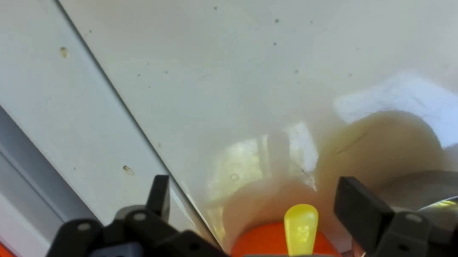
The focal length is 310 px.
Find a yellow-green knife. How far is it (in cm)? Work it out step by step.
Position in the image: (301, 225)
Opposite edges: (284, 230), (317, 230)
Apparent span = 317 - 284 = 33 px
True span ≈ 2.2 cm
Distance = focal length * true span / apparent span = 310 * 2.2 / 33 = 20.7 cm
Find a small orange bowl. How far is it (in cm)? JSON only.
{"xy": [242, 241], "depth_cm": 28.2}
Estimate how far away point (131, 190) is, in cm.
27.8
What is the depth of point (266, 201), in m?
0.275
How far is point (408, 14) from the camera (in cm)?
19.5
